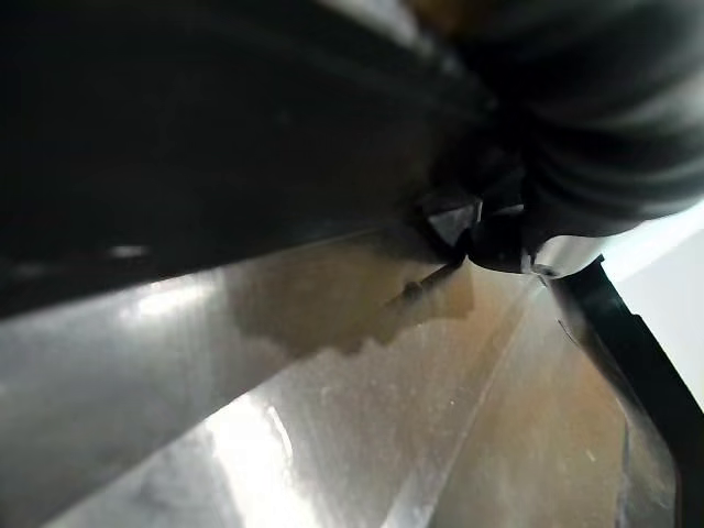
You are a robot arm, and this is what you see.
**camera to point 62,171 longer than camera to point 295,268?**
no

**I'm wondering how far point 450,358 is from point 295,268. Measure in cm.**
approx 6 cm

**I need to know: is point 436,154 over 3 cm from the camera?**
yes

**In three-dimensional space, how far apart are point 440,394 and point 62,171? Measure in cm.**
approx 9 cm

